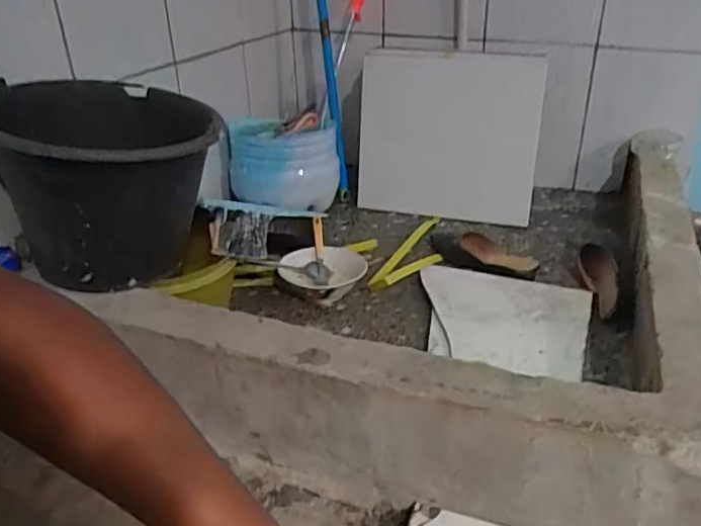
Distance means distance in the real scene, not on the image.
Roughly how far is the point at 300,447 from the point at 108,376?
0.42 meters

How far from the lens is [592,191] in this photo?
1.45 metres

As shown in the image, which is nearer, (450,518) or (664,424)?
(664,424)

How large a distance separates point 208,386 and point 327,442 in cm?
16.6

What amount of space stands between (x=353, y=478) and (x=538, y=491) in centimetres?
22.9

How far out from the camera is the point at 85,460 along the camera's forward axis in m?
0.38

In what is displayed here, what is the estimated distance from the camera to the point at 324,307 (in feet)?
3.33

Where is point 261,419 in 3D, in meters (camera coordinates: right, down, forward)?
(-0.112, 0.199, 0.763)

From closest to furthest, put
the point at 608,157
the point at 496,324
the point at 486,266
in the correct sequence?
the point at 496,324
the point at 486,266
the point at 608,157

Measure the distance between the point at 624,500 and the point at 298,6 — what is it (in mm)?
954

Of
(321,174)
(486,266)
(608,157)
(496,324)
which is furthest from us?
(608,157)

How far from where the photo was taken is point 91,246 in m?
0.76

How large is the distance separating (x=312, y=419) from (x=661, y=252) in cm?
60.0

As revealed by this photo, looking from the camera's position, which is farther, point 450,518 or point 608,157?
point 608,157

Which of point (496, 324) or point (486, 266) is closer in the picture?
point (496, 324)

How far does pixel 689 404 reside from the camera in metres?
0.61

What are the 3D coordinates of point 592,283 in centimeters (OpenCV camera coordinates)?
(43.4, 3.7, 104.8)

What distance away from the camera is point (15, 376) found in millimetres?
367

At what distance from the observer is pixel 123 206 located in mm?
756

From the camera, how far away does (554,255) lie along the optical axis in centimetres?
120.6

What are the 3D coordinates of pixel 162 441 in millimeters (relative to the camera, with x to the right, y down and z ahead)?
(-117, 111, 377)

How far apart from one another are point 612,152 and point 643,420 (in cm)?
95.5

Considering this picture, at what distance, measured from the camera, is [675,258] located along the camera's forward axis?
887mm
